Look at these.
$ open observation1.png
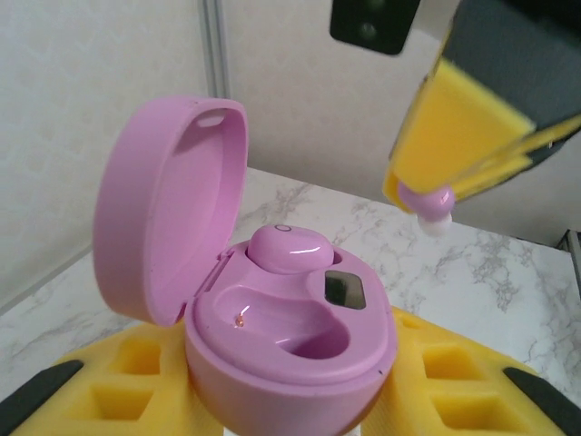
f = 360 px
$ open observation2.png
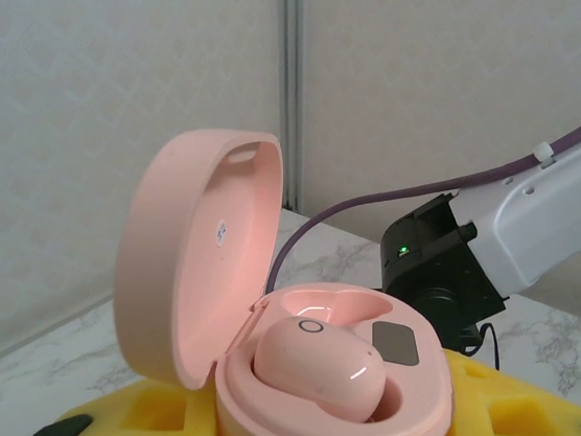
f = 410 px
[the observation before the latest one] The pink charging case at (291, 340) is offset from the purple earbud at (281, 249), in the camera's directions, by 0.2 centimeters to the right, 1.5 centimeters down and 1.7 centimeters back.
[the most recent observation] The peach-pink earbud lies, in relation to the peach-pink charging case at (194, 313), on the right side of it in the image.
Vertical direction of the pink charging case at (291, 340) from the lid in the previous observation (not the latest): down
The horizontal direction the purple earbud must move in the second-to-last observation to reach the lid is left.
